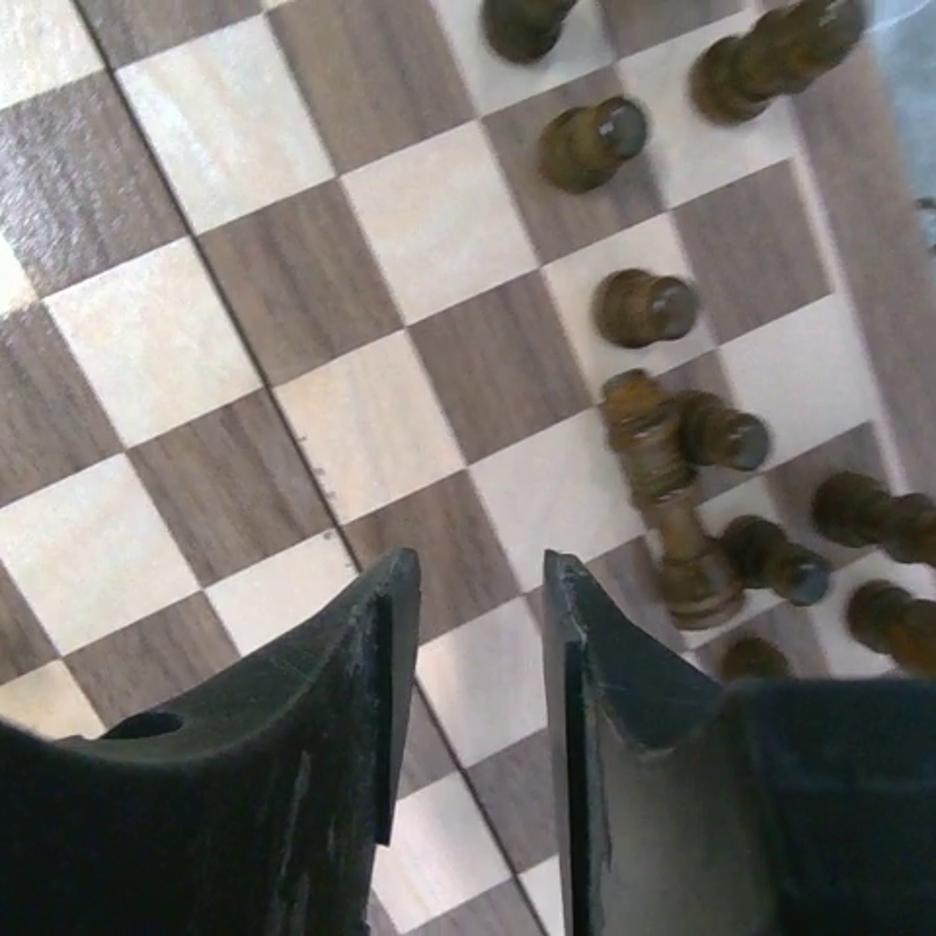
finger-to-board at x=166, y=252 gap: 3 inches
